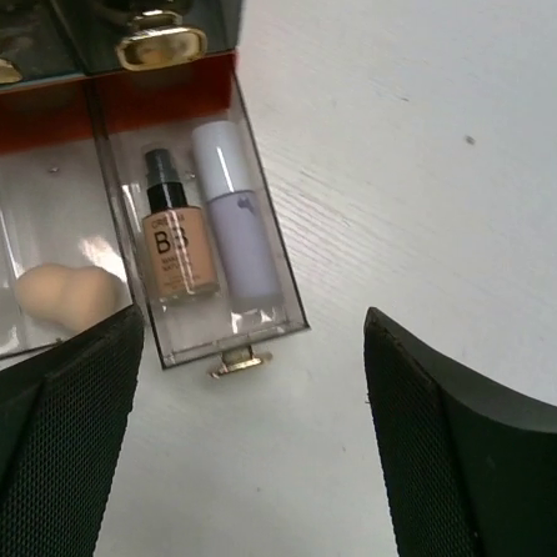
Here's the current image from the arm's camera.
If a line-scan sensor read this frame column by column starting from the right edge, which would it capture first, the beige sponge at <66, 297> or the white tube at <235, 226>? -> The white tube.
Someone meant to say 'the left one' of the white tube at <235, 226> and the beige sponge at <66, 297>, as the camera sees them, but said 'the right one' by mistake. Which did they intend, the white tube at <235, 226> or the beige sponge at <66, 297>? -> The beige sponge.
